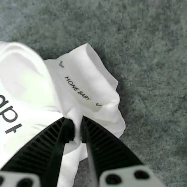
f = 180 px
depth from camera for the grey tabletop near (165, 59)
Answer in centimetres.
15.9 cm

the depth at the spot at pixel (129, 157) (centimetres)?
8.7 cm

Camera-to-spot at pixel (127, 104) range (centimetres)?
17.1 cm

So which is further, the spot at pixel (168, 109) or the spot at pixel (11, 105)?
The spot at pixel (168, 109)

Less than 6.7 cm between the lens and the spot at pixel (116, 11)?
Nope

Tell me the distance from the camera to the spot at pixel (126, 46). Answer in centimetres.
15.4 cm

